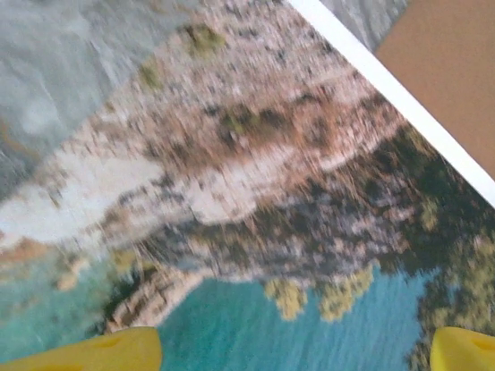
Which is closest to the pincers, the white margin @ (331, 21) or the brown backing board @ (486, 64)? the white margin
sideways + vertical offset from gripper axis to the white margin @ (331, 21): 2.0 cm right; 8.6 cm up
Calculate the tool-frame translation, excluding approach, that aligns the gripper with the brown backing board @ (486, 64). 14.1 cm right; 6.1 cm up
